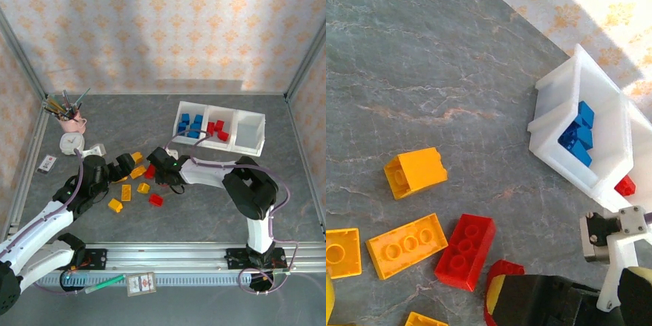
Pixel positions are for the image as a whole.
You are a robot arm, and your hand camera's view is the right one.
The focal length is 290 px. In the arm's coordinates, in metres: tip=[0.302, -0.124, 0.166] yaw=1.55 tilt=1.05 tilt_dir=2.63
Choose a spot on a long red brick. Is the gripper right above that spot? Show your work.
Long red brick: pixel (465, 252)
Spot straight below the gripper: (336, 295)
Error right in the picture ≈ 0.094 m
Error up in the picture ≈ 0.036 m
Picture right, in the arm's axes = (cos(yaw), sin(yaw)) = (cos(1.55), sin(1.55)) = (0.021, 1.000)
Picture up, in the arm's axes = (-sin(yaw), cos(yaw)) = (-1.000, 0.021)
Move = error right × picture right + error up × picture up = 0.094 × (0.021, 1.000) + 0.036 × (-1.000, 0.021) = (-0.034, 0.095) m
Goal = tip + move = (0.302, -0.124) + (-0.034, 0.095) = (0.268, -0.029) m
Distance to move = √((-0.034)² + 0.095²) = 0.101 m
Lined up (within 0.02 m)? 0.101 ≥ 0.02, so no
